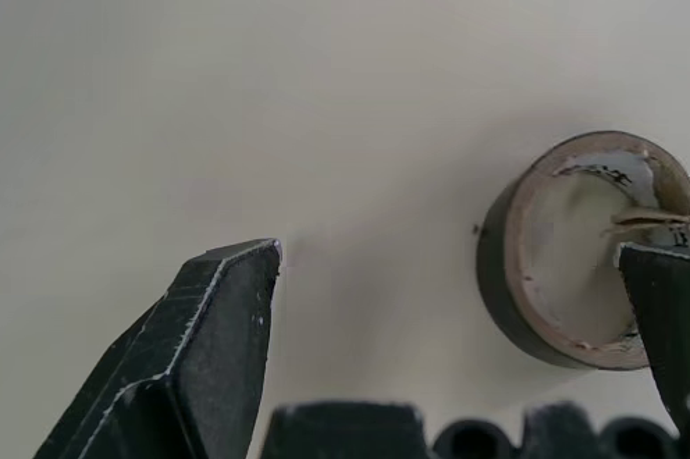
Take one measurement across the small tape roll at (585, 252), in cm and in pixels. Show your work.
Physical size ≈ 5.1 cm
Edge pixels: (531, 355), (646, 140)
Size in the image = sqrt((646 - 531)^2 + (355 - 140)^2) = 244 px
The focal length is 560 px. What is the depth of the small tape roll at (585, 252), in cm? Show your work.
Depth = focal length * physical size / size in the image = 560 * 5.1 / 244 = 11.7 cm
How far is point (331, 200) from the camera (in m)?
0.12
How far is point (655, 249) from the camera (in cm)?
9.7
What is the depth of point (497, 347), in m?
0.12
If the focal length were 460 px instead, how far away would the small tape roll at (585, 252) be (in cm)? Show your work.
Depth = focal length * physical size / size in the image = 460 * 5.1 / 244 = 9.6 cm
